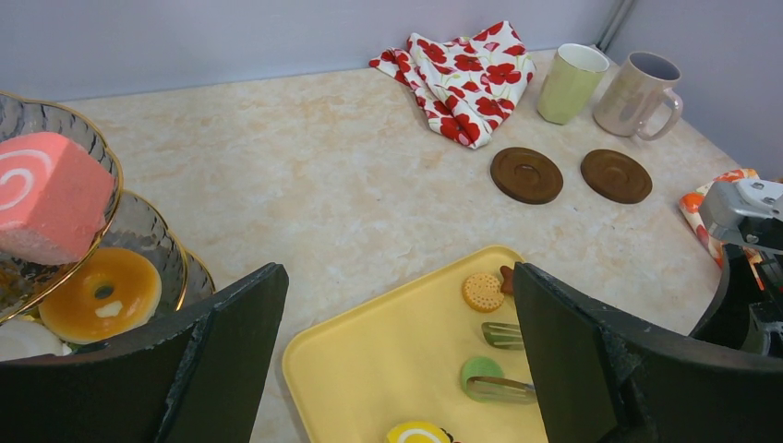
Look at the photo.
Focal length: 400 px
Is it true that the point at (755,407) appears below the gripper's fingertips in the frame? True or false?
True.

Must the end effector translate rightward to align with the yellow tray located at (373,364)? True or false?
false

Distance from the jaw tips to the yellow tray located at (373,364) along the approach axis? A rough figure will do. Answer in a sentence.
The remaining forward travel before the fingers are even with the yellow tray located at (373,364) is 3 inches.

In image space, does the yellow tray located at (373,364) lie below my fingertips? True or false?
True.

